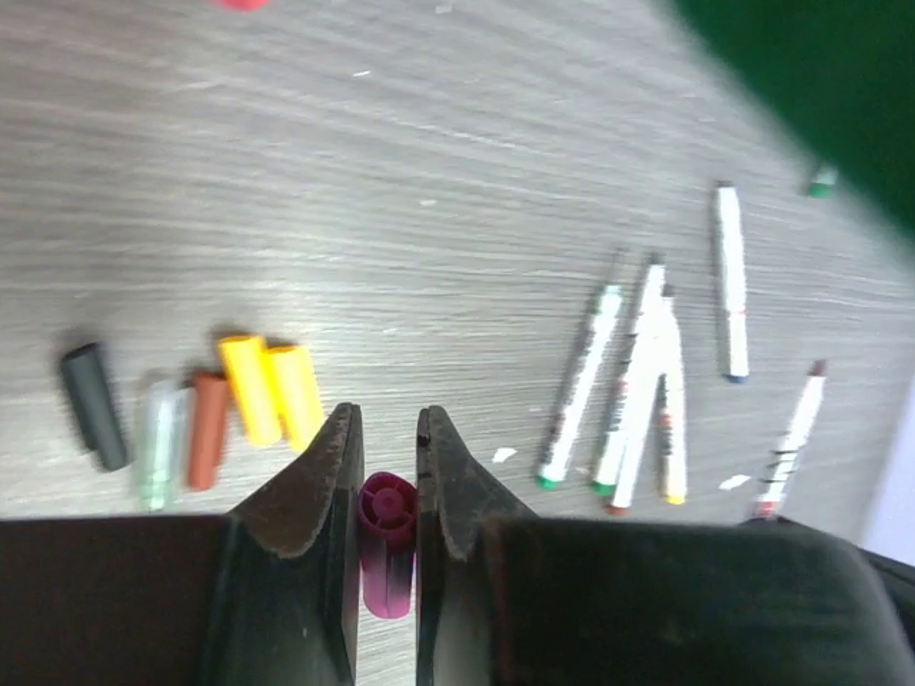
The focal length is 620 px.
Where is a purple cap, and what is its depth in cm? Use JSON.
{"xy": [388, 493], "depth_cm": 11.7}
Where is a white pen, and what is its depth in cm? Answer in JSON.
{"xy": [734, 285], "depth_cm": 36.6}
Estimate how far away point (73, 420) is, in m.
0.196
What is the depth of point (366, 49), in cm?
21.5
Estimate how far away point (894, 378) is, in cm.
54.1
